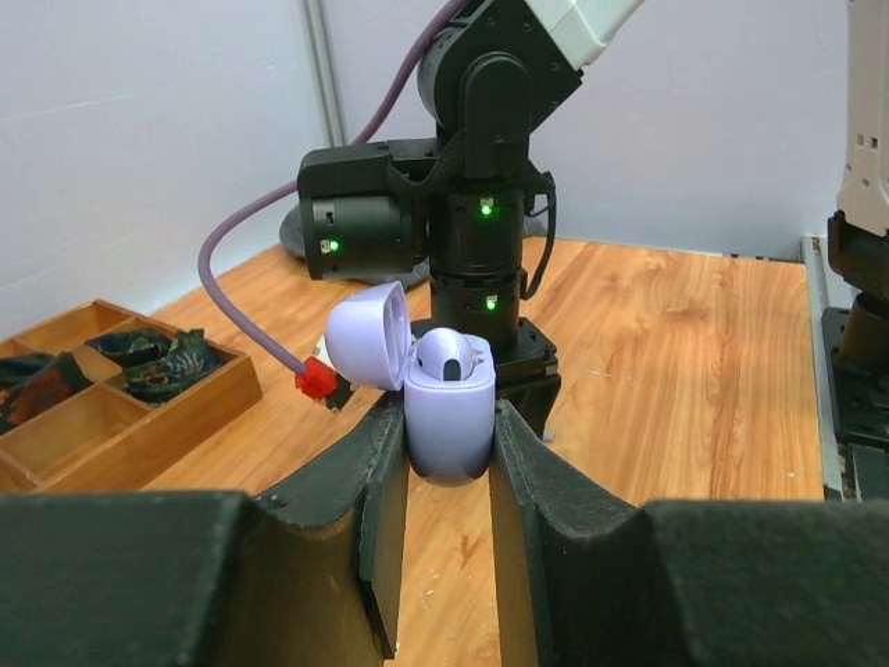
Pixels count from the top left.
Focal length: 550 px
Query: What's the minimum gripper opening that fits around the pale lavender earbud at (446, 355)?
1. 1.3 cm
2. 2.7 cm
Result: 1
